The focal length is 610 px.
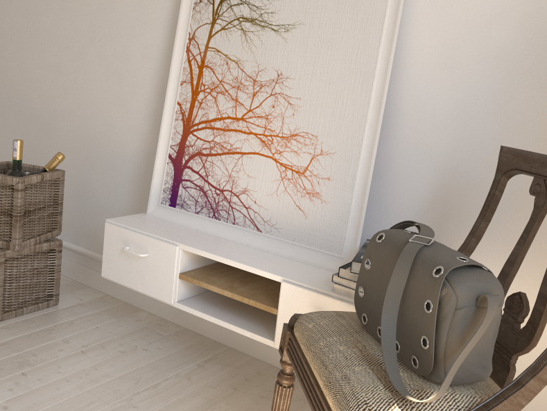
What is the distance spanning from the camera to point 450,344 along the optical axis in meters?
1.08

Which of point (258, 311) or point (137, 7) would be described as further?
point (137, 7)

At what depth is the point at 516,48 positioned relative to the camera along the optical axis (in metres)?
1.62

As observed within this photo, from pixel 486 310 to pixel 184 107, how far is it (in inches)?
54.6

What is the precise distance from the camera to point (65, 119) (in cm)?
271

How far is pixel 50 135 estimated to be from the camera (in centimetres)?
278

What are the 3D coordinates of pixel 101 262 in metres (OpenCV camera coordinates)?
(-0.74, 0.24, 2.64)

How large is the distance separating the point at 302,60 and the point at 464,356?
3.70ft

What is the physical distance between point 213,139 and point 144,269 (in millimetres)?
490

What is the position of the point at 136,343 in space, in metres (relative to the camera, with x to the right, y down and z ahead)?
(-0.49, 0.49, 2.23)

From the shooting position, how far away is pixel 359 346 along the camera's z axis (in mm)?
1242

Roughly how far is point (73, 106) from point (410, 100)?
61.6 inches

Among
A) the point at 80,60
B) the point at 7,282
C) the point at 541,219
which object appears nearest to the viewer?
the point at 541,219

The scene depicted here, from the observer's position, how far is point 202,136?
212 centimetres

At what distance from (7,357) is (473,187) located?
1563mm

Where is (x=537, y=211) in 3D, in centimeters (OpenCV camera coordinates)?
(56, 1, 130)

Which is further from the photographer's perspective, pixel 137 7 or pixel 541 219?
pixel 137 7

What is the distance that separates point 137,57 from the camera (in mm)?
2417

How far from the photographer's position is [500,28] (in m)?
1.63

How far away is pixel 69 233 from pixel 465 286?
212 centimetres

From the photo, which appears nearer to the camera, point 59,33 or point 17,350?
point 17,350

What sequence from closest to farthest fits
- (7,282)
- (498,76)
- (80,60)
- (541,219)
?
(541,219)
(498,76)
(7,282)
(80,60)

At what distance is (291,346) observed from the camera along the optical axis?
141 centimetres
